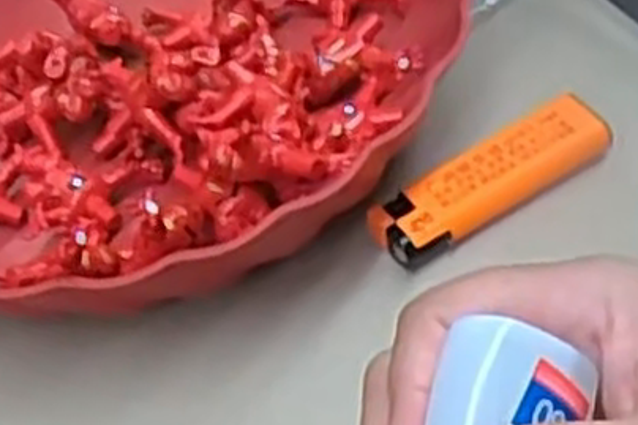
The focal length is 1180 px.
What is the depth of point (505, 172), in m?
0.371
